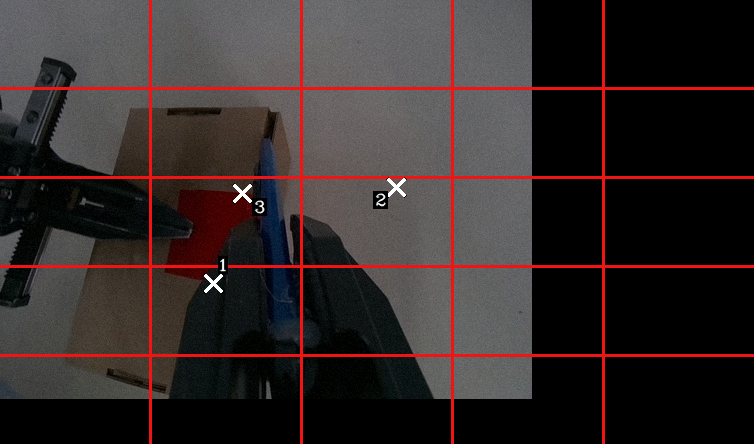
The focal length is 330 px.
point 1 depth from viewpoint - 6.6 centimeters
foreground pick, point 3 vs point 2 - point 3
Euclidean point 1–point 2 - 17.1 centimeters
